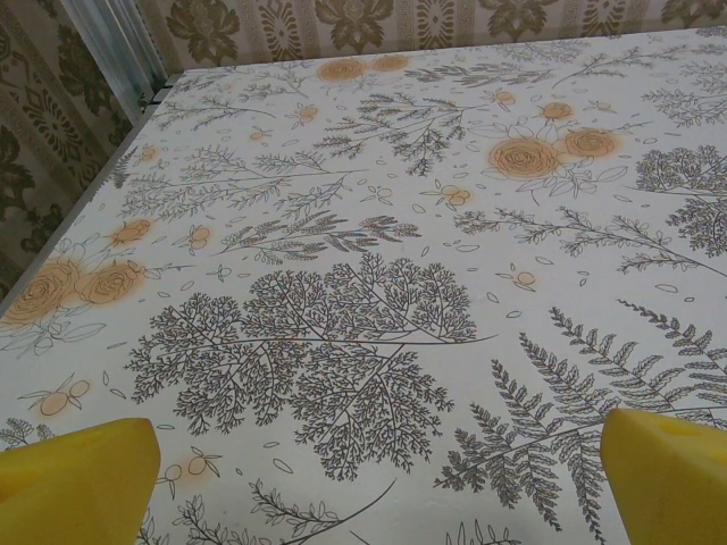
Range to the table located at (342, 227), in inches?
The table located at (342, 227) sits about 9.5 inches away.
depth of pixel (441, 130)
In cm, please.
The camera is 29.1 centimetres from pixel (441, 130).
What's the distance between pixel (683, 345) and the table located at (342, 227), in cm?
Around 16.4 centimetres.
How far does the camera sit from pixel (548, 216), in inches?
9.0 inches.
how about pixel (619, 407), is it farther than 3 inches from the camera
Yep
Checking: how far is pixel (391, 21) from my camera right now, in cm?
Its depth is about 39.2 centimetres.
